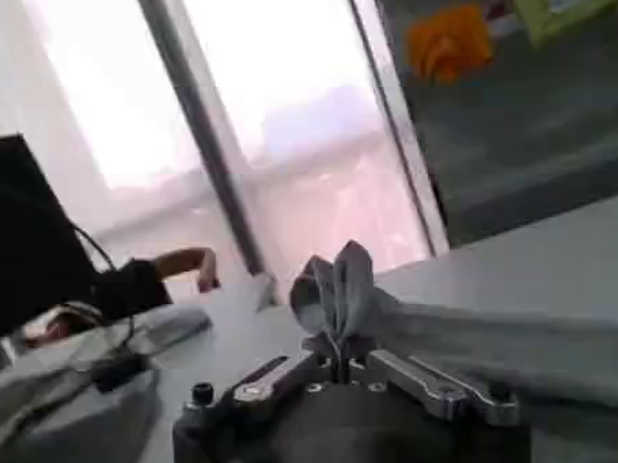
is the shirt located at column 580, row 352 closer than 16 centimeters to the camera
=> No
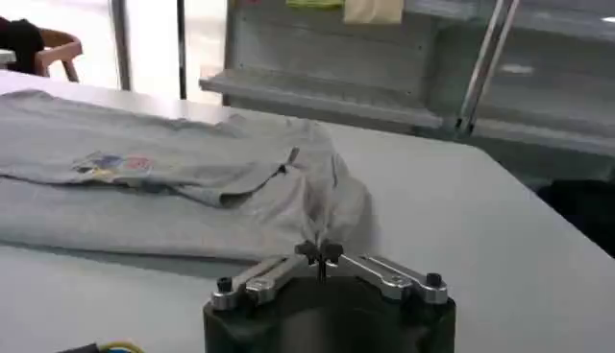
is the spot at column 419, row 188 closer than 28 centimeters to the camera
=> No
